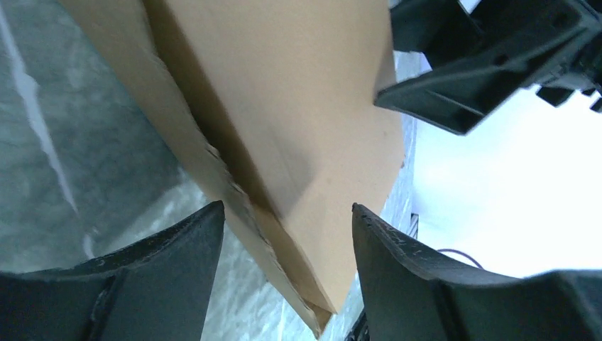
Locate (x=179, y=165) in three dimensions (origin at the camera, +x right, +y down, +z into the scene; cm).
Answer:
(-6.7, -0.4, 16.9)

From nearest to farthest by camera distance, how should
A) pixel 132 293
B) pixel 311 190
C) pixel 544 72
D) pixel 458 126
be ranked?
pixel 132 293 < pixel 311 190 < pixel 544 72 < pixel 458 126

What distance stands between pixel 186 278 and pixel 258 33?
0.307 ft

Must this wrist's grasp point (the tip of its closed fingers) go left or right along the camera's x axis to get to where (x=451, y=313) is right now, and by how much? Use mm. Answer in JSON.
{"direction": "right", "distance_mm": 33}

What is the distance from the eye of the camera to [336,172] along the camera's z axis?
19.3cm

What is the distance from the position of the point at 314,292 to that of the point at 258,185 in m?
0.11

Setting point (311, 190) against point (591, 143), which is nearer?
point (311, 190)

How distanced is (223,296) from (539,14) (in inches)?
10.66

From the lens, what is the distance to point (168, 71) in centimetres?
10.9

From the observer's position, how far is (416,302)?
0.07 m

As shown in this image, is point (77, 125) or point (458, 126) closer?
point (77, 125)

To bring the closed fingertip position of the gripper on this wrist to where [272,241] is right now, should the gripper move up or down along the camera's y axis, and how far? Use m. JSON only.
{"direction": "down", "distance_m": 0.022}

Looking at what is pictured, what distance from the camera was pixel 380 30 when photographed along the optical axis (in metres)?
0.22

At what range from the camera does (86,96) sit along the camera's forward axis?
4.98 inches

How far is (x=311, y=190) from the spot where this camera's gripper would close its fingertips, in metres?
0.03

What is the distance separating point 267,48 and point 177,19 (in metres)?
0.04

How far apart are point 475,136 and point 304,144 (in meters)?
0.58

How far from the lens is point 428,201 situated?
0.72 metres

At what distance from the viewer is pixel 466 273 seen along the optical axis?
6.8 cm

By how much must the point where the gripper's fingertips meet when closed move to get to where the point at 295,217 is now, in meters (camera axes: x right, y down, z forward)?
(0.004, 0.006, 0.012)

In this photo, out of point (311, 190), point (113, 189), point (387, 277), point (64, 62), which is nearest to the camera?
point (387, 277)

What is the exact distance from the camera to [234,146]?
0.412 ft

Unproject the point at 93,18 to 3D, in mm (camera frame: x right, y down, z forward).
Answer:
(-77, -57, 112)

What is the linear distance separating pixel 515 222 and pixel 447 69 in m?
0.57

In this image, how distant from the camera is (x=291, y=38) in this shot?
0.14 metres

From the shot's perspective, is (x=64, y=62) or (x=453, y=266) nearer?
(x=453, y=266)

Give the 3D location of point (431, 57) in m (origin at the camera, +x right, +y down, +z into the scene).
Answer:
(0.122, -0.106, 0.282)
